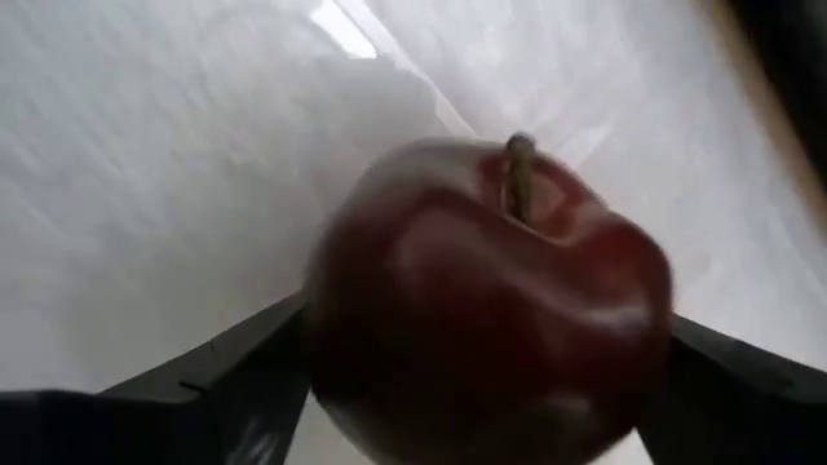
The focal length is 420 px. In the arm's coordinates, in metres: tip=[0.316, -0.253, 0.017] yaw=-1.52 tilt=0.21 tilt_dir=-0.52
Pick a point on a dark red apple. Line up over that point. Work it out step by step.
Dark red apple: at (491, 304)
Where the gripper would land: (458, 305)
Error right in the picture ≈ -0.004 m
Error up in the picture ≈ 0.015 m
Picture right, in the arm's axes = (cos(yaw), sin(yaw)) = (cos(-1.52), sin(-1.52)) = (0.051, -0.999)
Picture up, in the arm's axes = (-sin(yaw), cos(yaw)) = (0.999, 0.051)
Move = error right × picture right + error up × picture up = -0.004 × (0.051, -0.999) + 0.015 × (0.999, 0.051) = (0.015, 0.005) m
Goal = tip + move = (0.316, -0.253) + (0.015, 0.005) = (0.331, -0.248) m
Length of the move = √(0.015² + 0.005²) = 0.016 m
Lined up before the move (within 0.02 m)? 0.016 < 0.02, so yes
